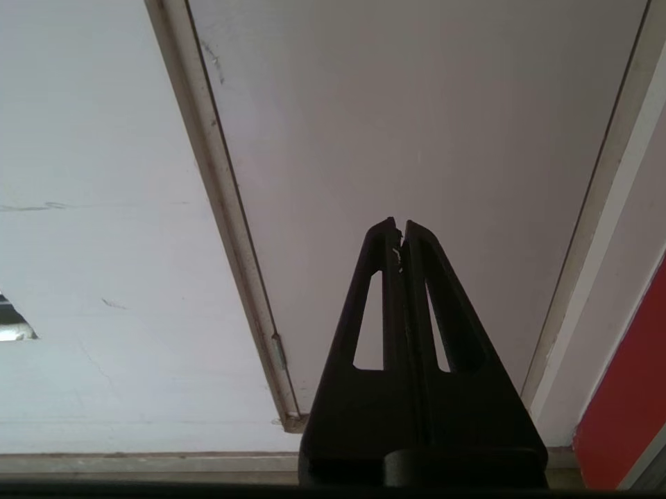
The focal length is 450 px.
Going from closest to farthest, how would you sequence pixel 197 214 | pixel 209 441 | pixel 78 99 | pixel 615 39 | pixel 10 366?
pixel 615 39 → pixel 78 99 → pixel 197 214 → pixel 10 366 → pixel 209 441

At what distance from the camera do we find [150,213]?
0.642m

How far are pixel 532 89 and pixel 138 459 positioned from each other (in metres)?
1.180

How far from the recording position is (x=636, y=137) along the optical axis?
0.537 m

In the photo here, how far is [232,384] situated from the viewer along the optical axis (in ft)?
2.982

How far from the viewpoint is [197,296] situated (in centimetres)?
74.8

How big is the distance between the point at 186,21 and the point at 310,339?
55.7 centimetres

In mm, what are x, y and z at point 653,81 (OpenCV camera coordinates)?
(375, -197, 499)

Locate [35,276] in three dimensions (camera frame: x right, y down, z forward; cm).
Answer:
(-47.4, 4.4, 74.1)

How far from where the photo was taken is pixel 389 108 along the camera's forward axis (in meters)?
0.549

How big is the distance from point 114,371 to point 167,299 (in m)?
0.268

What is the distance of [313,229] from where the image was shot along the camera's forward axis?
2.225 ft

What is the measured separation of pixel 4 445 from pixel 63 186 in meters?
0.877

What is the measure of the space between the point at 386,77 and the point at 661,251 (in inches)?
18.52

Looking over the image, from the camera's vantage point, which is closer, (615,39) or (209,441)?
(615,39)

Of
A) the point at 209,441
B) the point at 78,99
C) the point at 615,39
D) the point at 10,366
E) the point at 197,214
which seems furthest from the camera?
the point at 209,441

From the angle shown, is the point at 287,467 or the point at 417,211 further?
the point at 287,467

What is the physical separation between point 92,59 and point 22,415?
0.892 metres

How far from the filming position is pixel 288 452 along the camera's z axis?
1084 mm

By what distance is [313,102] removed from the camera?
0.551m

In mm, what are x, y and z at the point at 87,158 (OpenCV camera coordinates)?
(-312, -117, 591)

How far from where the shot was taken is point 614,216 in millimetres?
598

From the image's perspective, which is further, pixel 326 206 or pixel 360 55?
pixel 326 206
